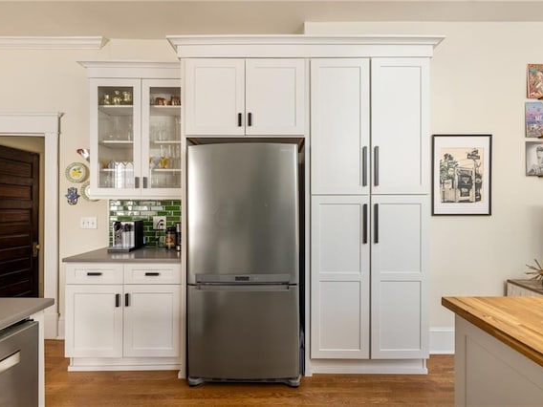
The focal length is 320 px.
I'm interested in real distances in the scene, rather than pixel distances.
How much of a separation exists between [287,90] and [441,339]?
96.2 inches

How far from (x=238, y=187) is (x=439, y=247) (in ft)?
6.07

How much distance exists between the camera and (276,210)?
2.14 metres

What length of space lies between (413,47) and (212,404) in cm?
279

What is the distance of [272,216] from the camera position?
7.01 ft

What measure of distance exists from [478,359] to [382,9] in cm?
252

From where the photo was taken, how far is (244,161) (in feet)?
7.03

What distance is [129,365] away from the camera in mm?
2406

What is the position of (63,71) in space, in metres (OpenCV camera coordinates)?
(-1.95, -1.25, 3.03)

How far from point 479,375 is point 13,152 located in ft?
14.6

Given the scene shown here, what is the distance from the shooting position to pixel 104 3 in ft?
8.08

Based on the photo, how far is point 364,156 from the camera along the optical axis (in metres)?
2.26

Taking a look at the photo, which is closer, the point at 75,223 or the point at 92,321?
the point at 92,321

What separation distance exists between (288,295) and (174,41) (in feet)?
6.44

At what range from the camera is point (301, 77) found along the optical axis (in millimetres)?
2275

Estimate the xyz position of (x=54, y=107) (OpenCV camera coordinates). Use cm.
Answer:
(-204, -90, 303)

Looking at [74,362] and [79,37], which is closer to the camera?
[74,362]

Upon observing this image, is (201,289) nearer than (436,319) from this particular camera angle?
Yes

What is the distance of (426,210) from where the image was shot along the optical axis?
225 centimetres

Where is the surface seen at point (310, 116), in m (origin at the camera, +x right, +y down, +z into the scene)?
(0.28, -0.64, 2.28)

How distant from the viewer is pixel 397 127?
2262 mm
